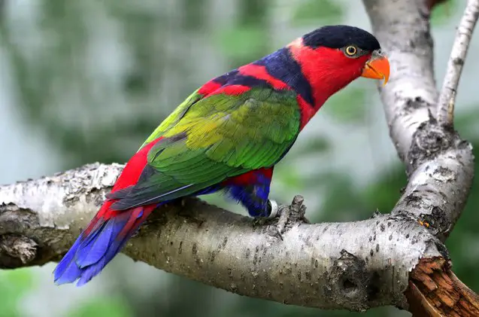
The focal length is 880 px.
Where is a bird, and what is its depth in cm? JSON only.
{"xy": [227, 138], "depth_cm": 60.0}
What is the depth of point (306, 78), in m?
0.66
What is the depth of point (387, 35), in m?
0.72
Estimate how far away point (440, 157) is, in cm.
60.6
